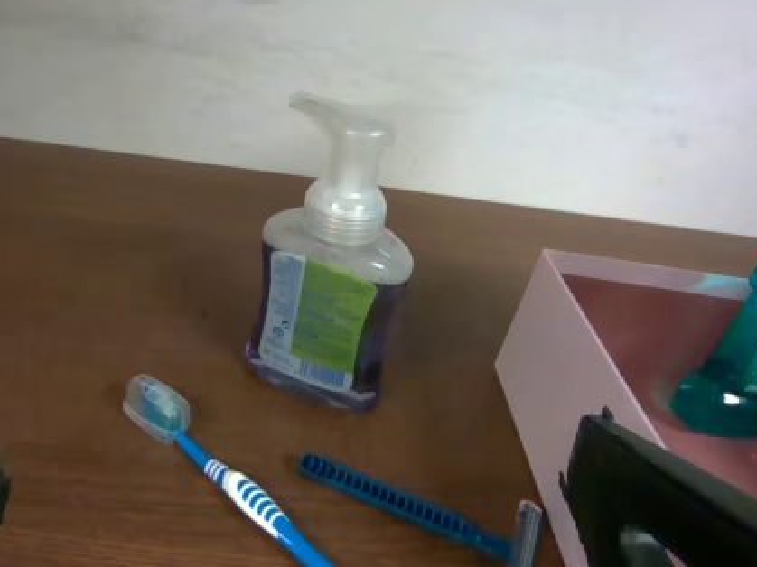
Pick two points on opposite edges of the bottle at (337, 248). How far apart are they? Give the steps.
Actual size: about 16.2 cm
Endpoints: (306, 395), (366, 114)
Size in the image = sqrt((366 - 306)^2 + (395 - 114)^2) = 287 px
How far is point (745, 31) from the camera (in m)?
0.549
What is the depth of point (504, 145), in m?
0.612
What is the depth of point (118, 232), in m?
0.481
